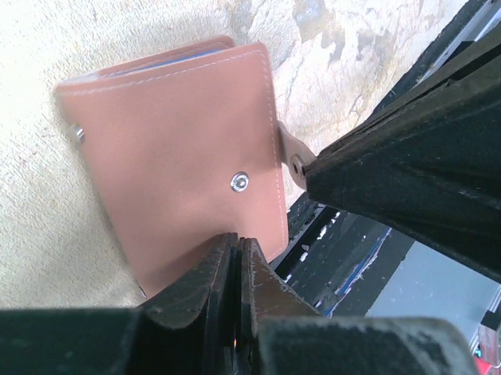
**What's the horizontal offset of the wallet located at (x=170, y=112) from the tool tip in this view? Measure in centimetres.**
left by 2.1 cm

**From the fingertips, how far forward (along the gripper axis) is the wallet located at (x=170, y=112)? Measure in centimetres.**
about 1.6 cm

